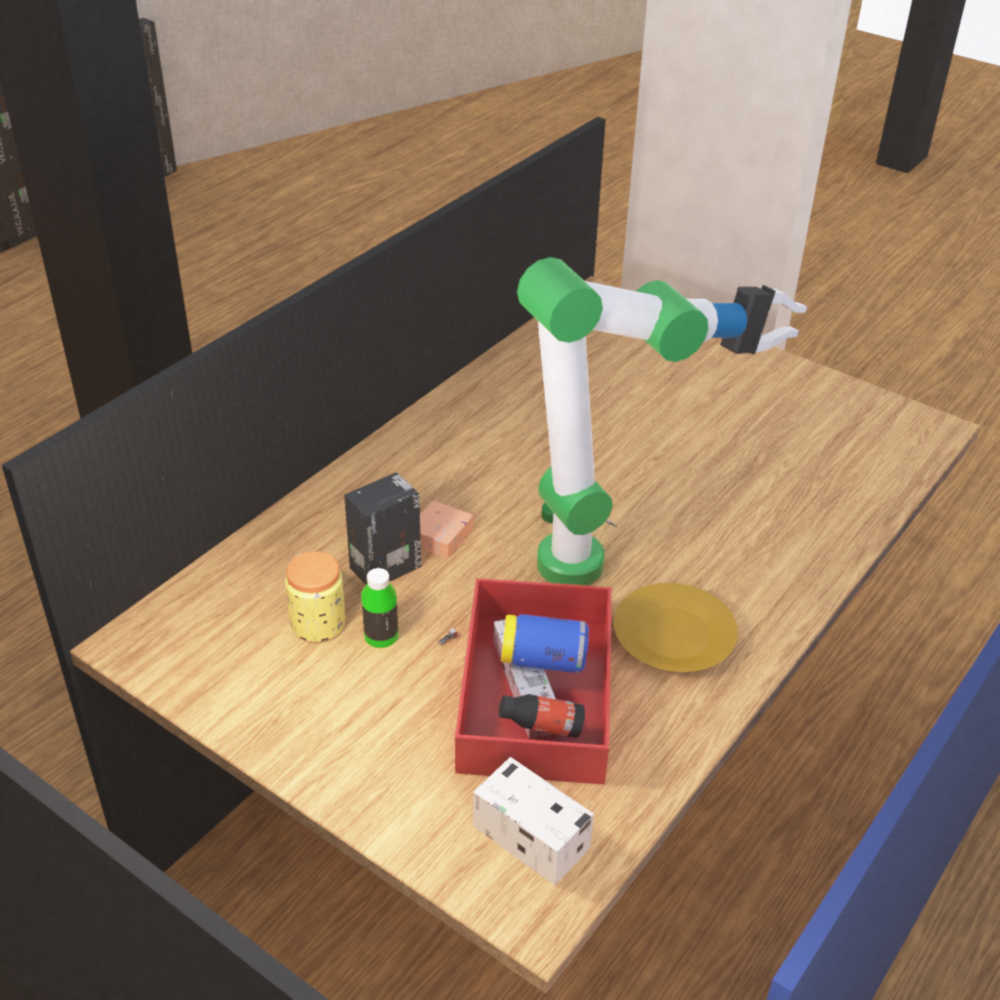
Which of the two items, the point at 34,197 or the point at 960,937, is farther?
the point at 34,197

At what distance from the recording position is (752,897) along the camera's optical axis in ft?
7.55

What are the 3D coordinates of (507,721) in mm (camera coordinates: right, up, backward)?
(10, -307, -1789)

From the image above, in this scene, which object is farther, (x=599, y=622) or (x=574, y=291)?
(x=599, y=622)

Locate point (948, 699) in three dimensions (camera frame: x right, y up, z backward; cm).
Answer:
(92.6, -41.2, -266.7)

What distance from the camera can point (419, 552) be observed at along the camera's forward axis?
200.6cm

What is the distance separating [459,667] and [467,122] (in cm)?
334.6

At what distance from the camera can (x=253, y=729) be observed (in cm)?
177.4

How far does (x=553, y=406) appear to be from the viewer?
179.2cm

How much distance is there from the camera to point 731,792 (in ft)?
8.12

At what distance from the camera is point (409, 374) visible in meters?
2.31

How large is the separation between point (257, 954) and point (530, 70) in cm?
441.3

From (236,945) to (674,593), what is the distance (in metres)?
0.94

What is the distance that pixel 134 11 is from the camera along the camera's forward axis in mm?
2462

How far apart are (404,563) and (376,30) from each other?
317.4cm

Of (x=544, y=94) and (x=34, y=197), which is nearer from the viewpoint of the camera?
(x=34, y=197)

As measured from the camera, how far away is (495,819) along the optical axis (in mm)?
1610
